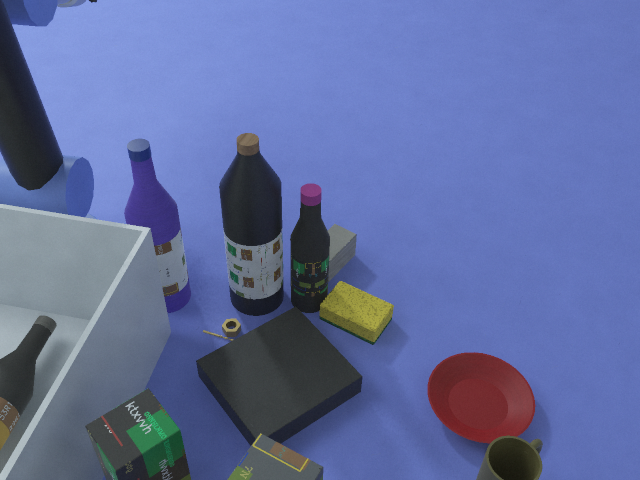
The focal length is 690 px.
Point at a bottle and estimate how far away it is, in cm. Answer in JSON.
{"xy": [309, 253], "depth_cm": 101.5}
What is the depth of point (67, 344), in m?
1.048
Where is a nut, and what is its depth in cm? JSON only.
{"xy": [231, 324], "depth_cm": 108.1}
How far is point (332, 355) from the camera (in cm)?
99.9
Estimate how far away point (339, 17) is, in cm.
187.5
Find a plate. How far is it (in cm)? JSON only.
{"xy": [480, 397], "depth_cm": 99.4}
